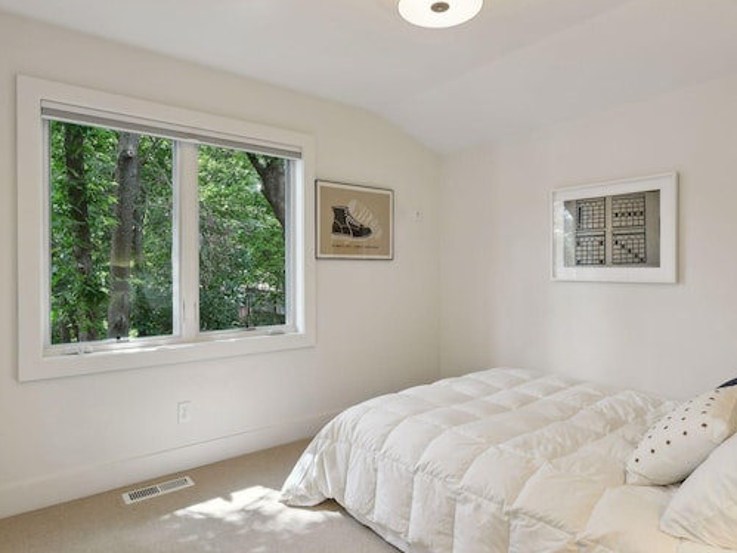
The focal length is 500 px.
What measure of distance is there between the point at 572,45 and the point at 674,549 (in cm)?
243

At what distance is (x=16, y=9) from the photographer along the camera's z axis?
247cm

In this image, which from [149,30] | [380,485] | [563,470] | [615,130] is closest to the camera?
[563,470]

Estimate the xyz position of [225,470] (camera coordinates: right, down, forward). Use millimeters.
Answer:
(-848, 1155, 3001)

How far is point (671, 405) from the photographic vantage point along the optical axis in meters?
2.52

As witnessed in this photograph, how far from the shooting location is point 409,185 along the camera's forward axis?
13.6ft

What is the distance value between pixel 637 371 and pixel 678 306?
1.58ft

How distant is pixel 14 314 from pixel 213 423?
123 centimetres

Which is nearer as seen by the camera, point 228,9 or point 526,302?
point 228,9

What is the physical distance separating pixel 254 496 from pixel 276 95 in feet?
8.19

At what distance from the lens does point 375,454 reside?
2.22m

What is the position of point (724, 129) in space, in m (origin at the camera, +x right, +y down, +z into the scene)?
(1.97, -0.81, 2.68)

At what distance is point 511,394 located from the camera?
2740mm

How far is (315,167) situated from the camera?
358cm

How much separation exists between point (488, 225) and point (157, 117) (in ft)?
7.99

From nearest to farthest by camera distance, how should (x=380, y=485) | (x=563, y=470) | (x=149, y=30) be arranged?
(x=563, y=470) → (x=380, y=485) → (x=149, y=30)

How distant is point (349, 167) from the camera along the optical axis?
3.78 m

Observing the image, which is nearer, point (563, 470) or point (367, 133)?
point (563, 470)

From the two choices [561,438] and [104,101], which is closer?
[561,438]

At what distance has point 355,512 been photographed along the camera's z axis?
7.58 ft

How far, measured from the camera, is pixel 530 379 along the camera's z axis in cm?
308

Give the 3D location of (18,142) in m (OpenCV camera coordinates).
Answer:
(-1.70, -0.65, 2.51)

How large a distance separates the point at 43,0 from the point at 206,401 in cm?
223
